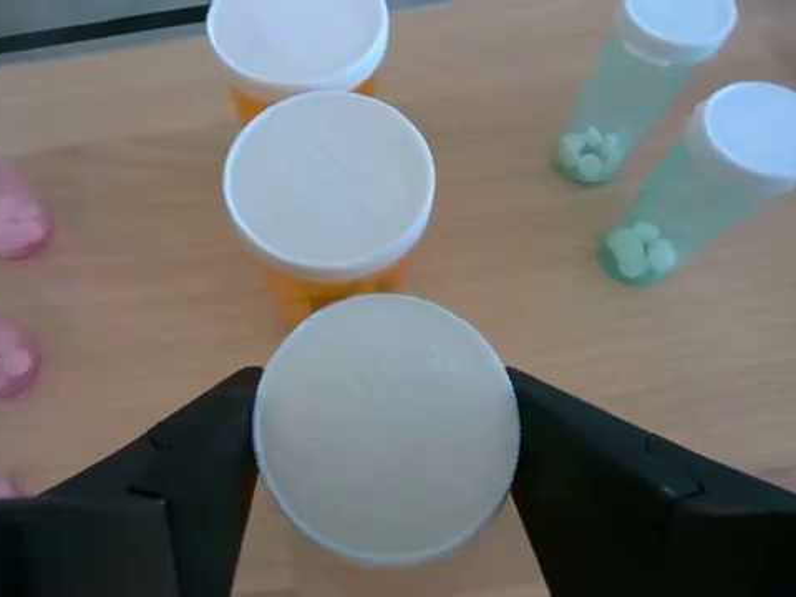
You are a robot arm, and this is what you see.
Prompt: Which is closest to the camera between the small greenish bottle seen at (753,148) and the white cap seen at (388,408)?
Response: The white cap

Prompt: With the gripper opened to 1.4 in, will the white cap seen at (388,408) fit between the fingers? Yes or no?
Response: No

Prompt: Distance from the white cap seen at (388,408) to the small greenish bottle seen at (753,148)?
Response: Roughly 10.4 cm

